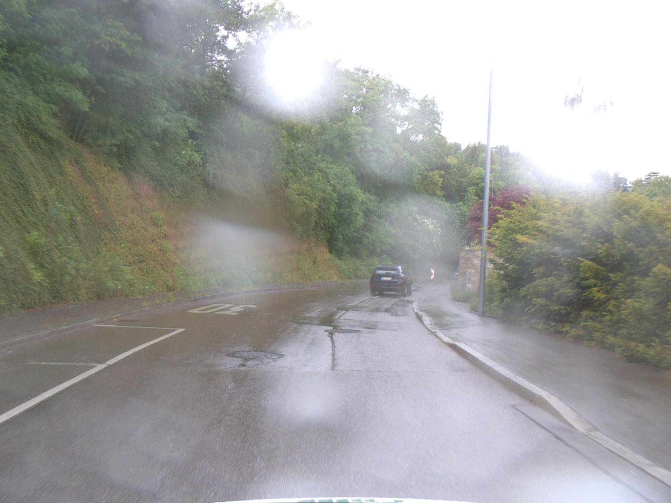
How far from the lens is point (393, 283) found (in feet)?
105

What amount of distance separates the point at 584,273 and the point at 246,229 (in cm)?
2779

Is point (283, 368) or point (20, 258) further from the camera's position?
point (20, 258)

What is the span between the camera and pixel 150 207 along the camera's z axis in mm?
26004

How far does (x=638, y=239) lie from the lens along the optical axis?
10086 mm

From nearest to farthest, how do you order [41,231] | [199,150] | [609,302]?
[609,302] < [41,231] < [199,150]

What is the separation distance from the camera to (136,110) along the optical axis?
26.0 meters

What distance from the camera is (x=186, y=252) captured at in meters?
27.7

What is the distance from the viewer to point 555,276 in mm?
11838

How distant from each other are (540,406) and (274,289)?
25.9 m

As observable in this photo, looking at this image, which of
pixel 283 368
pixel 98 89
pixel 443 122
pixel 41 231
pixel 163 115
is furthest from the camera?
pixel 443 122

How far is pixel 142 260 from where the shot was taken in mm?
22355

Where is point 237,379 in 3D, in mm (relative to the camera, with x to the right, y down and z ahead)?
(-1176, 1468, 8089)

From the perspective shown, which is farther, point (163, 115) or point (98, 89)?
point (163, 115)

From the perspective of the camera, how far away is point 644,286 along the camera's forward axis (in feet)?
30.6

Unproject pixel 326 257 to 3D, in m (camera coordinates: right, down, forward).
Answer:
(-0.69, 0.43, 50.48)

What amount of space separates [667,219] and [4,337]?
9.77 m

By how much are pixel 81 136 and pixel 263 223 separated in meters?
16.4

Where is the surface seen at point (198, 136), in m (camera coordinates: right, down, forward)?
(-7.09, -5.68, 34.86)

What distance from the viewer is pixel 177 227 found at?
28.5m

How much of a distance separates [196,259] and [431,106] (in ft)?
155

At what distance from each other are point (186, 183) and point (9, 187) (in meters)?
14.7
